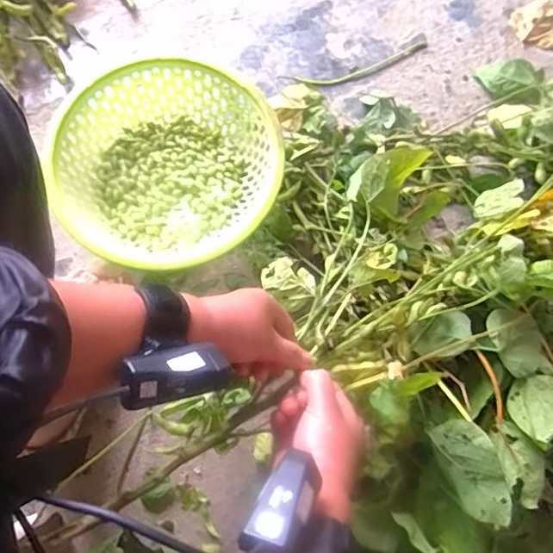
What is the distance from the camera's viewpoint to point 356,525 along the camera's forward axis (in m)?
0.565

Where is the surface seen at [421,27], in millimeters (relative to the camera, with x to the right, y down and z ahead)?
(218, -374, 809)

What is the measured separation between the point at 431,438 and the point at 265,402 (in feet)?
0.602

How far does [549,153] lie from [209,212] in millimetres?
454

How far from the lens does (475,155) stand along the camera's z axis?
2.363ft

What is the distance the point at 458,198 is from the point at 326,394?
1.304 feet

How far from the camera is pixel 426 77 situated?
78.5 centimetres

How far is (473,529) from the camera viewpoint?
55.7cm

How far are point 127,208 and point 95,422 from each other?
27.0cm

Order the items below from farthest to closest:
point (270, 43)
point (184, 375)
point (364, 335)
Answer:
point (270, 43)
point (364, 335)
point (184, 375)

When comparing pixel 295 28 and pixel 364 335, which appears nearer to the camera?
pixel 364 335

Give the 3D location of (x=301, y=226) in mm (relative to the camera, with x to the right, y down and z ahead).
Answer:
(32, -64, 696)

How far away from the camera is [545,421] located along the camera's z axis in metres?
0.556

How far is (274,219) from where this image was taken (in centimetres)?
68.1

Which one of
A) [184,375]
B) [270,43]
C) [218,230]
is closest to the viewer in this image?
[184,375]

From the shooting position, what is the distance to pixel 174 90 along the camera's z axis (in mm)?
711

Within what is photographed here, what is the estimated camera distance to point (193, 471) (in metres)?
0.635

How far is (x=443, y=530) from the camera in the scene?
1.856 ft

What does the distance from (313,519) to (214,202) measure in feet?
1.469

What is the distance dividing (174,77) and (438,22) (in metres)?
0.414

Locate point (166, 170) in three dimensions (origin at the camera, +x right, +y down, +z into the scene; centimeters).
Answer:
(-14.6, -14.1, 71.8)

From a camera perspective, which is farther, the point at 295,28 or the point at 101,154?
the point at 295,28
